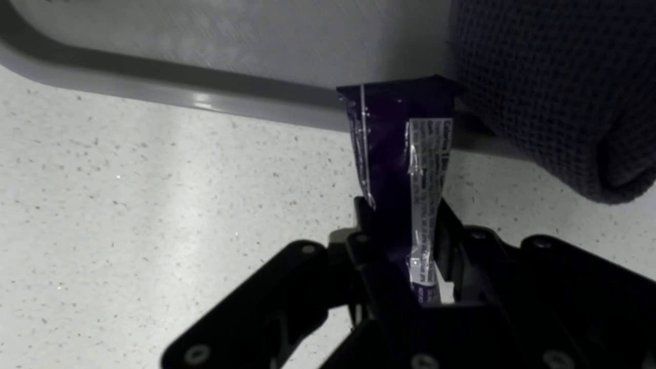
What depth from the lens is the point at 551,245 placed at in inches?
4.67

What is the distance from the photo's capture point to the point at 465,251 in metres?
0.12

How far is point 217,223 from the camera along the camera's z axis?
231mm

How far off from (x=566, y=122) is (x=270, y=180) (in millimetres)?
152

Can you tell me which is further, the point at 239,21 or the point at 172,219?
the point at 172,219

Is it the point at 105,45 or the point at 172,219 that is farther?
the point at 172,219

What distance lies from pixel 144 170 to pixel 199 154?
0.114 feet

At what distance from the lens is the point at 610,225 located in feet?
0.78

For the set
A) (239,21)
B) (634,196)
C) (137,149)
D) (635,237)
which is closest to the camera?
(634,196)

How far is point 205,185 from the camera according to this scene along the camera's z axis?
22.4 cm

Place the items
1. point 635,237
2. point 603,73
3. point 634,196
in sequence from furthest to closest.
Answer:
point 635,237 → point 634,196 → point 603,73

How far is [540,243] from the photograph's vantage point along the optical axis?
0.12 meters

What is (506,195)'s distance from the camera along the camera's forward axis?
0.23m

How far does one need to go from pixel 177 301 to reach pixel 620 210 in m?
0.29

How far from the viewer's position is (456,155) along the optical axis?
221 millimetres

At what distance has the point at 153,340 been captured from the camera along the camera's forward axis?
0.25 meters

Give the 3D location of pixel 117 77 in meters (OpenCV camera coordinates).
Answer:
(-0.107, -0.051, 0.188)

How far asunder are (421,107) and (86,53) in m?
0.18

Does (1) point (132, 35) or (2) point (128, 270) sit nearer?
(1) point (132, 35)

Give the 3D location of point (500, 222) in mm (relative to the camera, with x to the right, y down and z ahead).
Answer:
(106, 26, 234)

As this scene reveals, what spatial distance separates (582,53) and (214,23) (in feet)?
0.55

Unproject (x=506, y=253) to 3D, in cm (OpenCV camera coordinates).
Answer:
(5.4, 2.3, 11.6)
